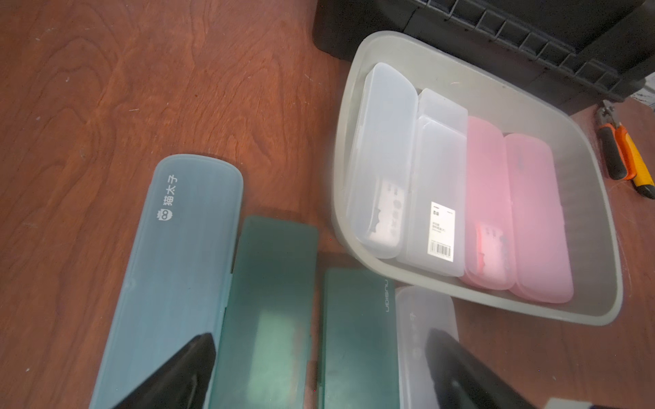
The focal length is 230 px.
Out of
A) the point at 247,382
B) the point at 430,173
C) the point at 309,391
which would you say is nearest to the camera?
the point at 247,382

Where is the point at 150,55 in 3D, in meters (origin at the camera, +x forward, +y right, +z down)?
(0.242, -0.182, -0.154)

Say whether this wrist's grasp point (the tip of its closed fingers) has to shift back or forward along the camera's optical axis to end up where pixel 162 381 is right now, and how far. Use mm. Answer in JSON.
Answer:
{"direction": "back", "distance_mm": 29}

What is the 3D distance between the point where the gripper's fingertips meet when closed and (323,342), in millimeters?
115

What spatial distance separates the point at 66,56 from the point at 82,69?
0.018 meters

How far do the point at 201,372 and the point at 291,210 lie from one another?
0.166 m

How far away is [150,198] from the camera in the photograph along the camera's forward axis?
0.191m

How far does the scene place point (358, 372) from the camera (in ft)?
0.631

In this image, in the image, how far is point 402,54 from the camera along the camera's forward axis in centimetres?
26.9

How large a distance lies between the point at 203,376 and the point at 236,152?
7.81 inches

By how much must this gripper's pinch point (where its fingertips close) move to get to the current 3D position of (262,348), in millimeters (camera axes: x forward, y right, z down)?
(85, -48, 51)

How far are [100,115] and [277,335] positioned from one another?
0.818 feet

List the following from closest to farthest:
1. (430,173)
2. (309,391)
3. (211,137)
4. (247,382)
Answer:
1. (247,382)
2. (309,391)
3. (211,137)
4. (430,173)

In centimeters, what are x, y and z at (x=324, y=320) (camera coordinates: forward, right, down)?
(20.1, 0.2, 9.1)

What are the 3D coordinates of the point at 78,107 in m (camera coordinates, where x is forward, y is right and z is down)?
(0.211, -0.225, -0.090)

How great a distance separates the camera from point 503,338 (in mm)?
266

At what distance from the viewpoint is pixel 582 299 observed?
0.265 m

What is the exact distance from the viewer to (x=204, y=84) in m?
0.250

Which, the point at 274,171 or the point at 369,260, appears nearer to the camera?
the point at 369,260

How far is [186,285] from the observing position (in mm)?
184

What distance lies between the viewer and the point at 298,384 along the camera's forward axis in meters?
0.180

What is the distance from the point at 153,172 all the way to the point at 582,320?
1.428ft

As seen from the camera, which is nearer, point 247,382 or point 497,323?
point 247,382

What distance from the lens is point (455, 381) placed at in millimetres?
77

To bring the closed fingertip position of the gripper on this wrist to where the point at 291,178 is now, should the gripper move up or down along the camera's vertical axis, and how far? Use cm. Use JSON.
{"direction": "up", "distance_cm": 8.3}

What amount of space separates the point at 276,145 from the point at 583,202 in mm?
411

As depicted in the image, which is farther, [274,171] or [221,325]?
[274,171]
